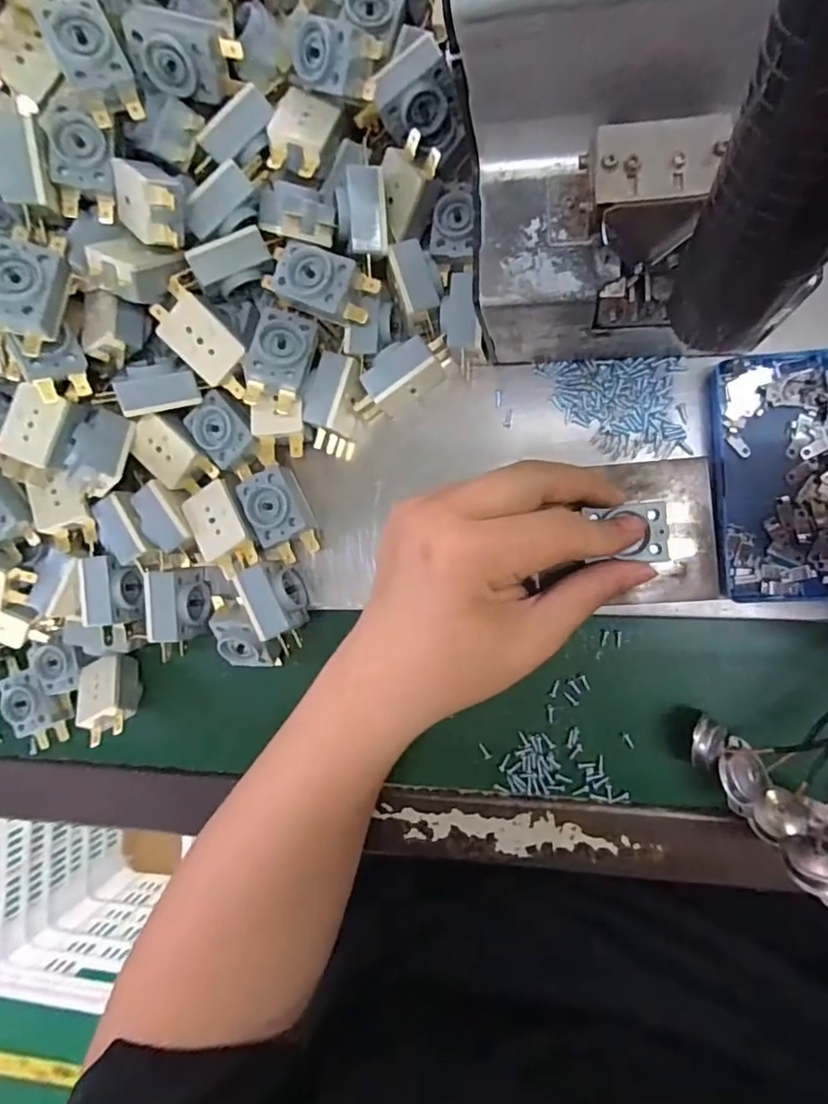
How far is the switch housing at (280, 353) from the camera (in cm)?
27.7
